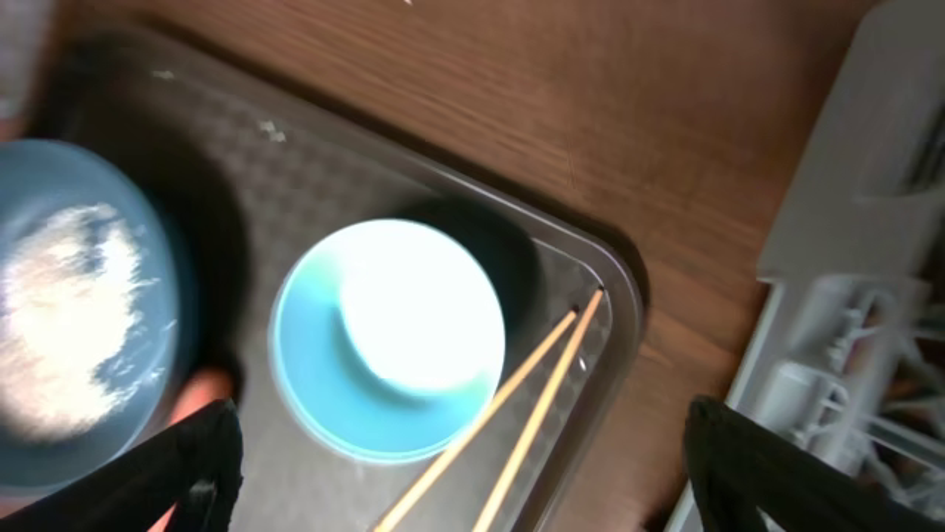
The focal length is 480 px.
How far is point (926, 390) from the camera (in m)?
0.23
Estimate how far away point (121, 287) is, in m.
0.31
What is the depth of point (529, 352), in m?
0.28
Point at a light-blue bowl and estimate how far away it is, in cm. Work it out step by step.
Position in the image: (386, 426)
Edge pixels: (386, 220), (386, 463)
Size in pixels = 463 - 220 = 243 px
Actual size ~ 11.9 cm
Depth = focal length * actual size / size in pixels = 480 * 11.9 / 243 = 23.5 cm
